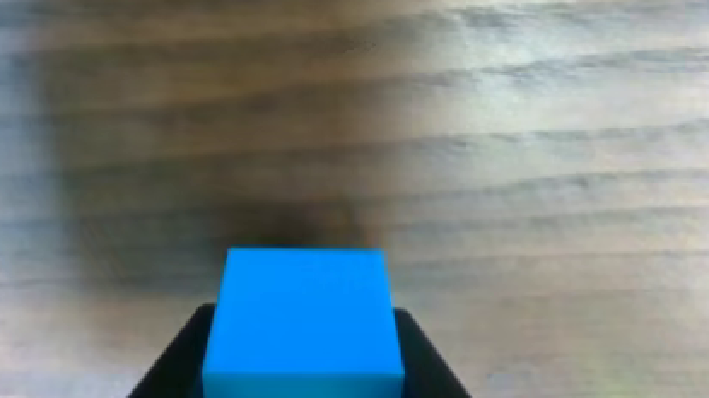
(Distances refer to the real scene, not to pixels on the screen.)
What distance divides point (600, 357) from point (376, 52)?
8.5 cm

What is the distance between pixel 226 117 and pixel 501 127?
4.4 centimetres

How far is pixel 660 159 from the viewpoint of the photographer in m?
0.098

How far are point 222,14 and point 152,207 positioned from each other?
0.036 meters

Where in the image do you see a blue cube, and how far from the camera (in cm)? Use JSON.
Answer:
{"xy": [304, 351], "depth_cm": 7.2}

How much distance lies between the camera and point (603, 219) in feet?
0.342

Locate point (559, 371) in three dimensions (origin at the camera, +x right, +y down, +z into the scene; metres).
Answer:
(0.043, 0.037, 0.127)

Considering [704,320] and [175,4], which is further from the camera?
[704,320]

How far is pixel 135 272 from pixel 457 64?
0.219 ft

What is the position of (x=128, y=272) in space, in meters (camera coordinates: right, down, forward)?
(-0.042, 0.014, 0.100)

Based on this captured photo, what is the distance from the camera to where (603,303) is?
11.6 cm

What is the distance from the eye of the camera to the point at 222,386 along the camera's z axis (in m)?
0.070

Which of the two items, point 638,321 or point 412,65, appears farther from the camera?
point 638,321

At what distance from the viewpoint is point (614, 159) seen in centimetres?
9.7

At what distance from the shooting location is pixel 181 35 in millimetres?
78

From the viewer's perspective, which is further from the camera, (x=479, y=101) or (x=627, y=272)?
(x=627, y=272)

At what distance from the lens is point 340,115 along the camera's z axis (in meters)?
0.087

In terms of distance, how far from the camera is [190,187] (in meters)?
0.092
